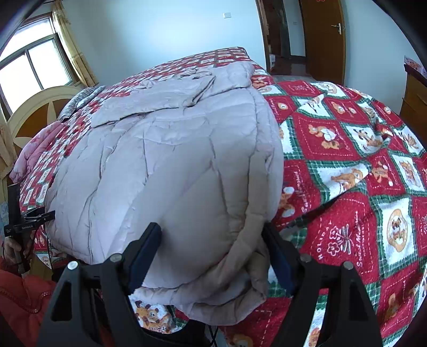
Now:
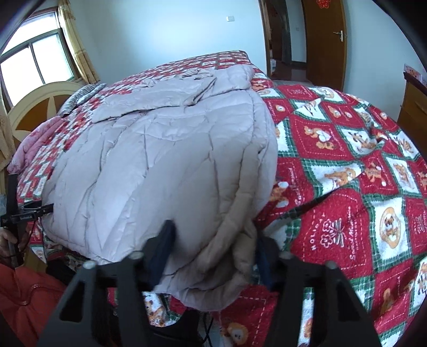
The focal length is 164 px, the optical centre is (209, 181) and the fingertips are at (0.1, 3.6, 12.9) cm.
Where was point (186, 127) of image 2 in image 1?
[186, 131]
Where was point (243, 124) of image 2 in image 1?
[246, 126]
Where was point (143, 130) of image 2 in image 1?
[142, 134]
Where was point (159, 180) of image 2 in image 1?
[160, 188]
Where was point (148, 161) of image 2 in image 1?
[147, 168]
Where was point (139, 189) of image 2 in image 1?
[140, 197]
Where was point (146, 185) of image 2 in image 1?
[146, 193]
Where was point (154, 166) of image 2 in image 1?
[154, 173]
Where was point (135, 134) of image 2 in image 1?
[134, 139]
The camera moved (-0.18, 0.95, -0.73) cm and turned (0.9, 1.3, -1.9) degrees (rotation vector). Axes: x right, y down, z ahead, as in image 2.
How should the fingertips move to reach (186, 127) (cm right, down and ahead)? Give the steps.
Same point in image 1: (186, 131)
Lens distortion: small
Corrected for the turn = (186, 131) rotated by (-0.9, -1.3, 1.9) degrees = (184, 133)
Parallax in y = 133 - 127 = 6 px, too small to triangulate
Depth ≈ 21.7 cm
Right of the camera ≈ -3.1 cm
Down from the camera ≈ -7.4 cm
Offset = (right, down, depth) - fingertips = (-3.1, -7.4, 21.7) - (0.1, 3.6, 12.9) = (-3.2, -11.0, 8.8) cm
If I closed now, would that point be between the fingertips? no
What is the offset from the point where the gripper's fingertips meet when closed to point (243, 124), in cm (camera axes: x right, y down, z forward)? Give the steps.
Same point in image 1: (246, 126)
Lens distortion: small
Corrected for the turn = (246, 126) rotated by (-0.9, -1.3, 1.9) degrees = (244, 130)
Parallax in y = 130 - 124 = 6 px, too small to triangulate
Depth ≈ 16.1 cm
Right of the camera ≈ 3.6 cm
Down from the camera ≈ -6.0 cm
Offset = (right, down, depth) - fingertips = (3.6, -6.0, 16.1) - (0.1, 3.6, 12.9) = (3.5, -9.6, 3.2) cm
If I closed now, would that point be between the fingertips? no
